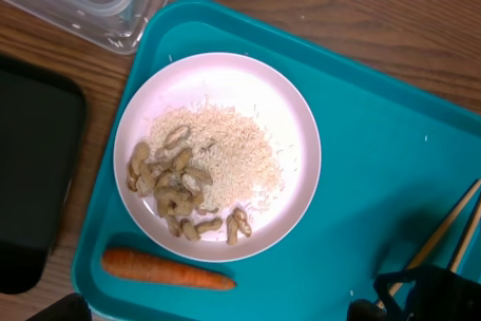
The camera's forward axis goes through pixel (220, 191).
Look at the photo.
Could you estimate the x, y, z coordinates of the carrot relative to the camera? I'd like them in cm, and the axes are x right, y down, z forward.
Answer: (-7.9, 6.5, 30.6)
